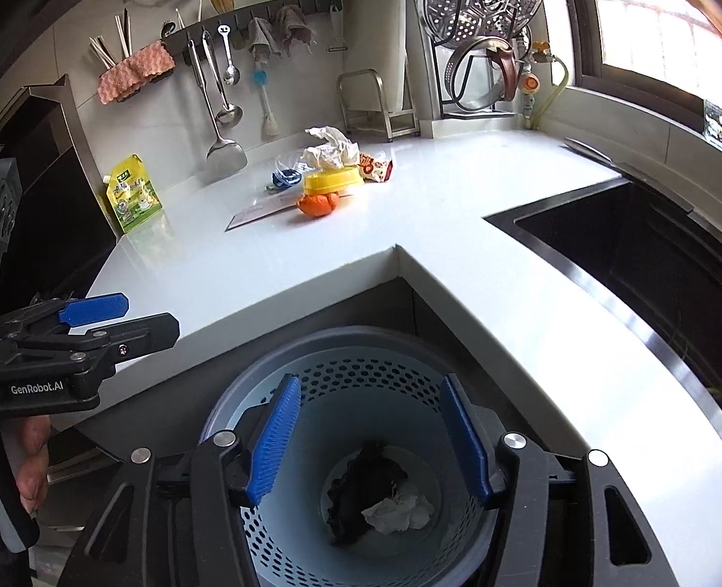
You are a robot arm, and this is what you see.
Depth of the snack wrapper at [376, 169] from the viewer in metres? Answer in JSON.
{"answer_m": 0.393}
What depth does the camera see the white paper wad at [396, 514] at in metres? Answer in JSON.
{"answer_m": 0.330}
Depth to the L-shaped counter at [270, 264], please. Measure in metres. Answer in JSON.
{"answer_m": 0.285}
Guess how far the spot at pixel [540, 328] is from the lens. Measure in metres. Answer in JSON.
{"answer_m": 0.170}
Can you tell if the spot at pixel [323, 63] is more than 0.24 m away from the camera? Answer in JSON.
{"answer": true}
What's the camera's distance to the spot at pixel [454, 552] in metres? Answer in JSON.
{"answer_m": 0.149}
